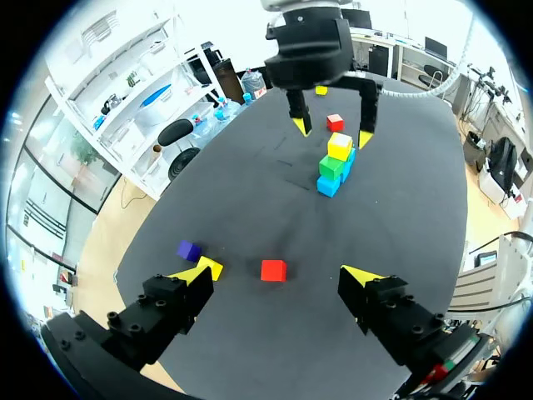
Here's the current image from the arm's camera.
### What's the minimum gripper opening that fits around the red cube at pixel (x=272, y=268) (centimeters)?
3.4 cm

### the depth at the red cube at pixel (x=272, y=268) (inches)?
9.2 in

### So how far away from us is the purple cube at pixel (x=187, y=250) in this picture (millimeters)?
279 mm

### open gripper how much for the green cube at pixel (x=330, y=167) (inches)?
1.5 in

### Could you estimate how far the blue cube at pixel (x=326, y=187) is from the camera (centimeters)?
28.1 cm

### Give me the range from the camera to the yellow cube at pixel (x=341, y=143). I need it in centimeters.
23.6 cm

